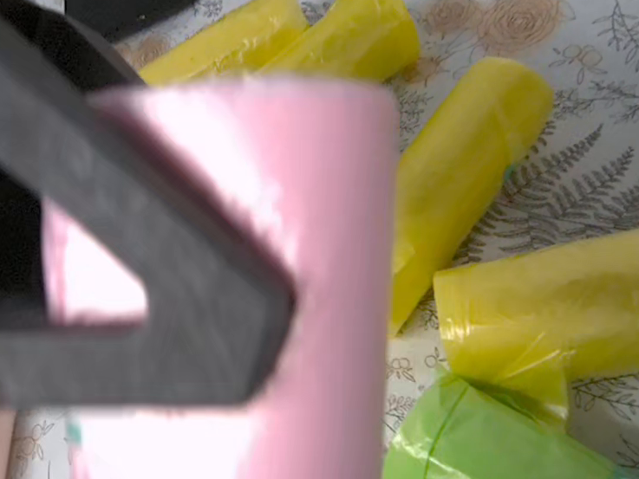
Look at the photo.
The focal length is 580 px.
deeper object, the surface at (64, 264) vs the surface at (425, 305) ... the surface at (425, 305)
the surface at (179, 445) to the surface at (517, 431) dist ... 7.2 inches
the surface at (517, 431) camera depth ... 8.9 inches
lens-to-surface at (324, 138) distance ... 2.8 inches
the surface at (241, 14) depth estimate ... 15.2 inches
camera-to-surface at (179, 445) distance ... 2.8 inches
the surface at (192, 359) depth from viewpoint ... 2.6 inches
